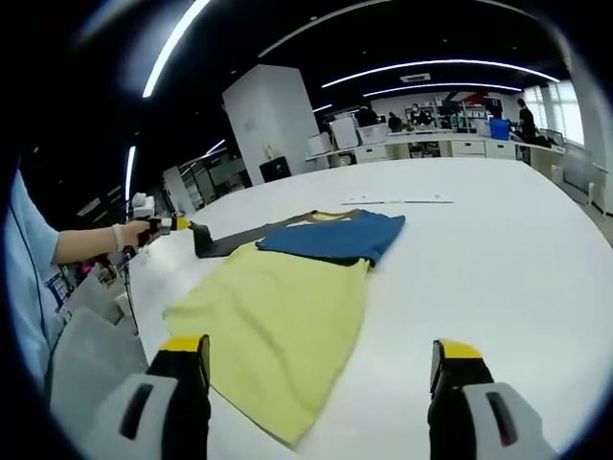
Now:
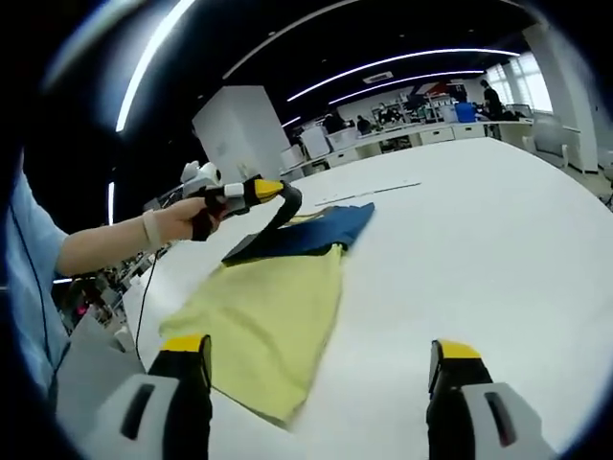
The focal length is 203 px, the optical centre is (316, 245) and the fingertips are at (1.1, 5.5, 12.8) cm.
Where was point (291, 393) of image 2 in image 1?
[300, 415]
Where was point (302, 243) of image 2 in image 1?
[325, 248]
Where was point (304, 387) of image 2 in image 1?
[314, 411]
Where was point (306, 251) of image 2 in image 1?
[329, 258]
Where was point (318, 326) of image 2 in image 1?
[336, 347]
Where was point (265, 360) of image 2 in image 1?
[275, 373]
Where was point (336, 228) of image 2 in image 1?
[364, 238]
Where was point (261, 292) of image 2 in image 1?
[275, 294]
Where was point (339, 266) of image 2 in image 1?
[364, 282]
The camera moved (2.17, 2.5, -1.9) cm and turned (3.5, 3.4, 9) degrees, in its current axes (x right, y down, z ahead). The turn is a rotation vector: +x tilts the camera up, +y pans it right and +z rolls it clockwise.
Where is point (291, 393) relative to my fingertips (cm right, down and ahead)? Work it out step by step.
In image 1: (300, 415)
Lens distortion: too large to triangulate
Depth by eye ≈ 13.2 cm
Right of the camera ≈ -2.0 cm
Down from the camera ≈ 12.1 cm
Offset = (right, down, depth) − fingertips = (-2.0, 12.1, 13.2) − (1.1, 5.5, 12.8) = (-3.1, 6.6, 0.4) cm
Would the fingertips close on that exact spot? no
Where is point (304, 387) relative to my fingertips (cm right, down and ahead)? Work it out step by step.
In image 1: (314, 411)
Lens distortion: too large to triangulate
Depth by eye ≈ 13.4 cm
Right of the camera ≈ -1.0 cm
Down from the camera ≈ 11.5 cm
Offset = (right, down, depth) − fingertips = (-1.0, 11.5, 13.4) − (1.1, 5.5, 12.8) = (-2.1, 6.0, 0.6) cm
Would the fingertips close on that exact spot? no
